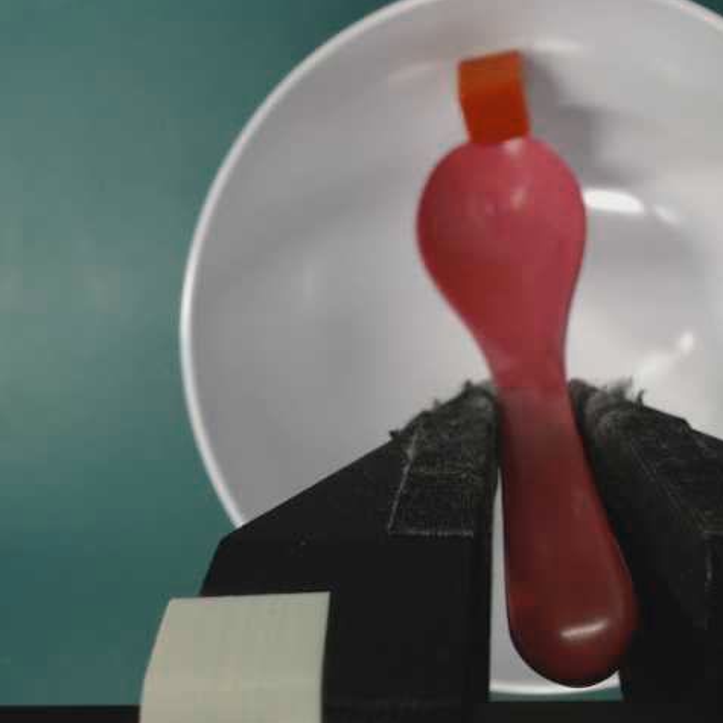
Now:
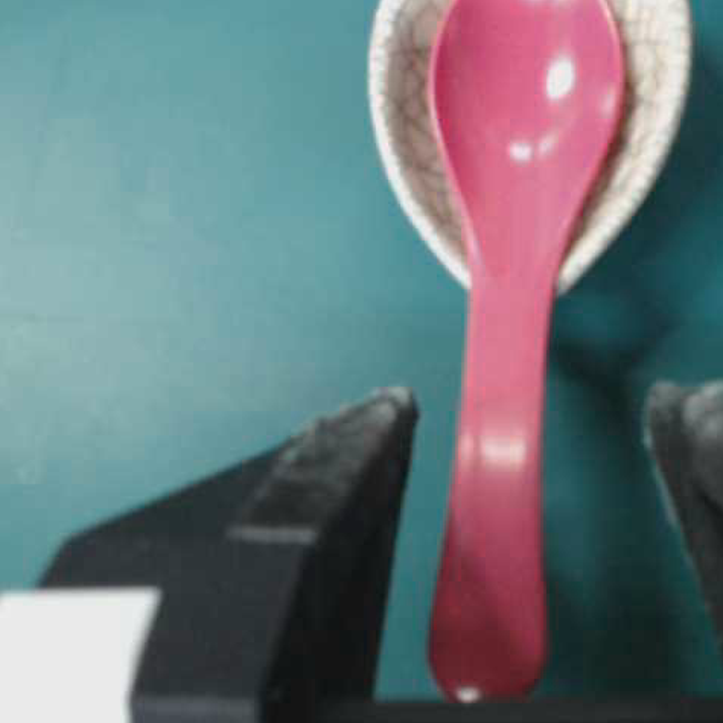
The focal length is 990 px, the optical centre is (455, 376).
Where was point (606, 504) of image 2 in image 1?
out of view
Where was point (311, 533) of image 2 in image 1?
on the gripper
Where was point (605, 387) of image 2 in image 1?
out of view
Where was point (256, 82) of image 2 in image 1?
out of view
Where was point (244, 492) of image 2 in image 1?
on the gripper
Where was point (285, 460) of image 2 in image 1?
on the gripper
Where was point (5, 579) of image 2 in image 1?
out of view
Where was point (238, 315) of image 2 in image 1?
out of view
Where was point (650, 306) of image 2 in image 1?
out of view
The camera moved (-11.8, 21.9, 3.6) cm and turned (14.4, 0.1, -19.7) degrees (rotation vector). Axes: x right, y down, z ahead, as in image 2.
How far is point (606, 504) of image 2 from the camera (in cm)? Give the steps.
In image 1: out of view, so can't triangulate
Estimated depth ≈ 19.6 cm
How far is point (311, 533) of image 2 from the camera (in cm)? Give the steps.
In image 1: it moves with the camera, so can't triangulate
Estimated depth ≈ 8.9 cm
